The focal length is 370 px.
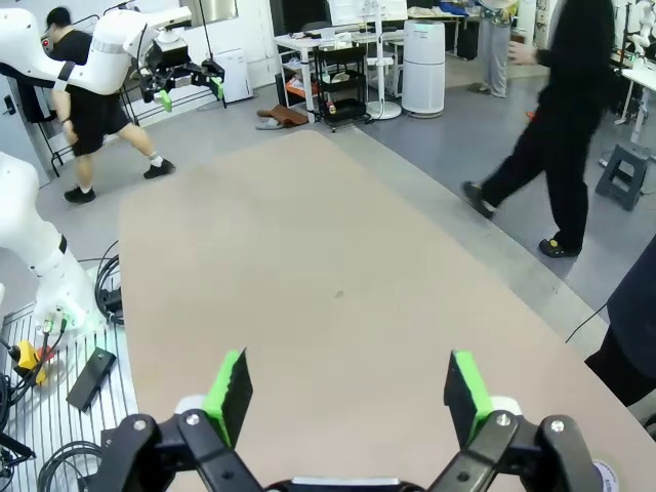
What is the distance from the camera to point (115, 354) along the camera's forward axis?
68.9 centimetres

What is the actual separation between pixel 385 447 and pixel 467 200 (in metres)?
1.995

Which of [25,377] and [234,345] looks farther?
[25,377]

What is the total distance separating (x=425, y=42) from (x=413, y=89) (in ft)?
1.467

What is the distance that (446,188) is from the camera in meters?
2.239

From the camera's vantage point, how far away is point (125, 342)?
71.1cm

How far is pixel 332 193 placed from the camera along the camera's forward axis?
2.549ft

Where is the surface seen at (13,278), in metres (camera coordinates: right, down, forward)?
(-2.195, 0.152, 1.859)

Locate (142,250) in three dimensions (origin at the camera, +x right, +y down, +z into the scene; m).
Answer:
(-0.393, -0.012, 0.705)

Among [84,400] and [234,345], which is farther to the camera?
[84,400]

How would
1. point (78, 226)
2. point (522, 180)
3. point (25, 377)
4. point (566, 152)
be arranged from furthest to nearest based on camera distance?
point (78, 226)
point (522, 180)
point (566, 152)
point (25, 377)

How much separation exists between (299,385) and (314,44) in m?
2.796

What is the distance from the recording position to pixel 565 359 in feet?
1.459

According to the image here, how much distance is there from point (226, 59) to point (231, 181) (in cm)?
309.7

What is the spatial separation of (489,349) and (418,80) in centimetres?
285.8

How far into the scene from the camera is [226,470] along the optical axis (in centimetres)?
7.5

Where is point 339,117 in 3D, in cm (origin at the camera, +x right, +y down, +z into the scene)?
(8.8, -115.3, 288.7)

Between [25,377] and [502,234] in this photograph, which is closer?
[25,377]

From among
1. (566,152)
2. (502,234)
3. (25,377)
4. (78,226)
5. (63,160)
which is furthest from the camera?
(63,160)

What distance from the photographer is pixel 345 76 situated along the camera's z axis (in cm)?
269.0

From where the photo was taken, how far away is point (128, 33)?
0.527 metres

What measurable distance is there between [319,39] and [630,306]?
295.5cm

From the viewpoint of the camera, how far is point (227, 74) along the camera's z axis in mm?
3339
